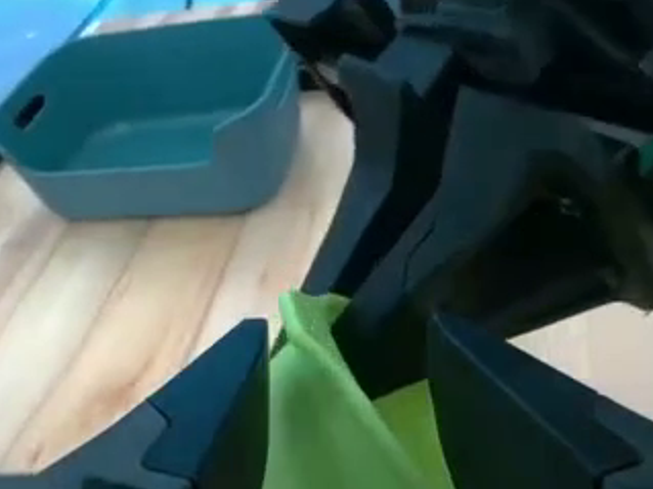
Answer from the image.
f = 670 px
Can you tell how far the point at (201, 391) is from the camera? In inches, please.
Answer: The depth is 3.0 inches.
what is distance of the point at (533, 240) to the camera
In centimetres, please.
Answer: Around 13.2 centimetres.
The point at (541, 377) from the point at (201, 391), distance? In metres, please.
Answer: Roughly 0.041 metres.
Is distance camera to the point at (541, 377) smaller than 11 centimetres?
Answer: yes
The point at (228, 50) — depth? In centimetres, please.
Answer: About 44.9 centimetres.
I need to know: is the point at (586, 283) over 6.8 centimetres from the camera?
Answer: yes
